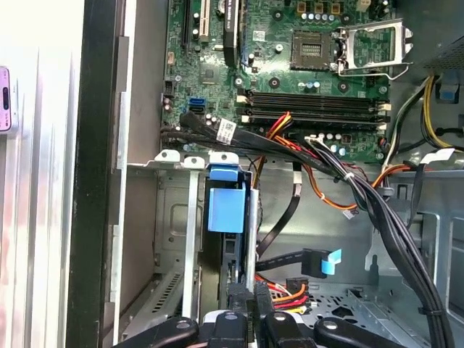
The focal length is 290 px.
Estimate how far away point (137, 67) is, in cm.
23.4
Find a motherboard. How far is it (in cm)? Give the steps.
Location: (249, 61)
Endpoints: (165, 68), (388, 82)
Apparent size = √((388 - 165)² + (82 - 68)²) = 223 px
Physical size ≈ 24.3 cm
Distance from the camera = focal length × physical size / apparent size = 290 × 24.3 / 223 = 31.6 cm
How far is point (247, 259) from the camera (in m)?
0.183
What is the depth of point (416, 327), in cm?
24.8
